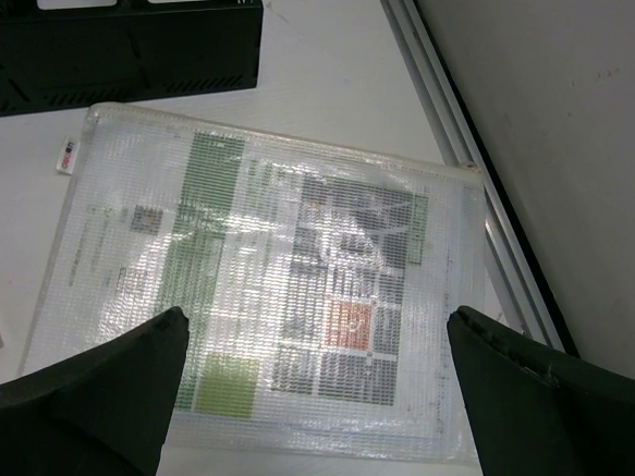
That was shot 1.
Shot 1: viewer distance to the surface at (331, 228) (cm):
33.2
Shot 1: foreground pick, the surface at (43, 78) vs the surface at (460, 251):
surface at (43, 78)
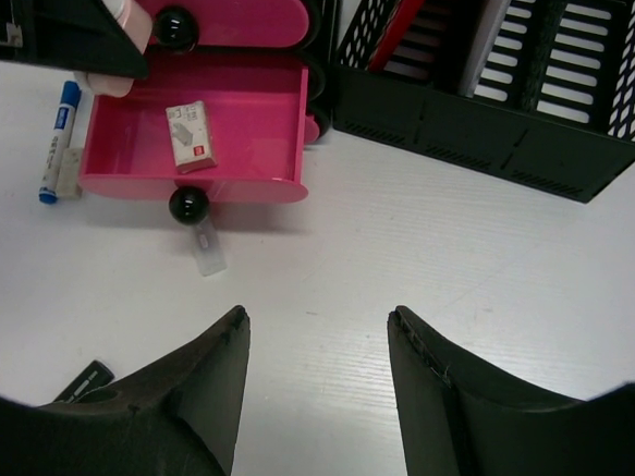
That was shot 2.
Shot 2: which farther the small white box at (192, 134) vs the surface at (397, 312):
small white box at (192, 134)
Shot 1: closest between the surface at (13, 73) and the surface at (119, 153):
surface at (13, 73)
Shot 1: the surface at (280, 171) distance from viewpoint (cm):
33.6
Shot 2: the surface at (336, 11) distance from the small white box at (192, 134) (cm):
16.2
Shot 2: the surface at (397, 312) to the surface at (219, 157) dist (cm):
25.5
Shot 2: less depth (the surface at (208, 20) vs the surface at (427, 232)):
surface at (208, 20)
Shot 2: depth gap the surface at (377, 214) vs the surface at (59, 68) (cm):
16.5
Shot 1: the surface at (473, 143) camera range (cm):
42.3
